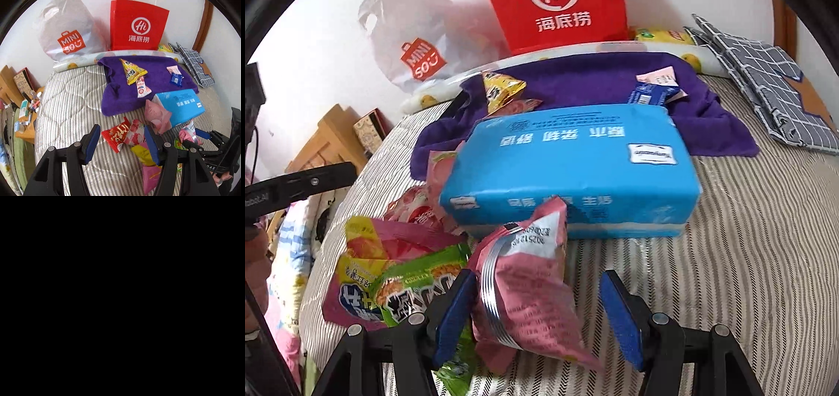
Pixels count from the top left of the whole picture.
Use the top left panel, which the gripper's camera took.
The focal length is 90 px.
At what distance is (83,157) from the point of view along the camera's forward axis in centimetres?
6.2

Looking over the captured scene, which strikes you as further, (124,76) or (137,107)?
(124,76)

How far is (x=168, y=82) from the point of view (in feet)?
1.02

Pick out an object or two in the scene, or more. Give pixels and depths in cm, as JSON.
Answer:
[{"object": "pale pink packet", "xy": [173, 69], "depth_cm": 33.4}, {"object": "yellow triangular packet", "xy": [132, 71], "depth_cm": 26.6}, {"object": "blue packet", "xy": [176, 79], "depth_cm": 30.2}]

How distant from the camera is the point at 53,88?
261 millimetres

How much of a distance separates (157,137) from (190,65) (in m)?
0.49

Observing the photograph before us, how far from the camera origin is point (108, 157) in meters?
0.17

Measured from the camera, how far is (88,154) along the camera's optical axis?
0.223 ft

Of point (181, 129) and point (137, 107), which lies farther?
point (137, 107)

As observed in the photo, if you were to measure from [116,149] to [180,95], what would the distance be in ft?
0.65

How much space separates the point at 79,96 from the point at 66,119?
79mm

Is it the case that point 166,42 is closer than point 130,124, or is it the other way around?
point 130,124

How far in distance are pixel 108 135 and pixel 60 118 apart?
14.2 cm

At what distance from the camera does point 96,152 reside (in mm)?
175

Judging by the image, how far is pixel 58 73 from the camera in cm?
30.5

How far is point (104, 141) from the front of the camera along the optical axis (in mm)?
192

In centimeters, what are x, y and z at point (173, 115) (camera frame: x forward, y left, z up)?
(17.2, -10.8, -2.8)

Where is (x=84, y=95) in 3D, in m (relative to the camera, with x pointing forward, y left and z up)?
(0.258, 0.110, 0.022)
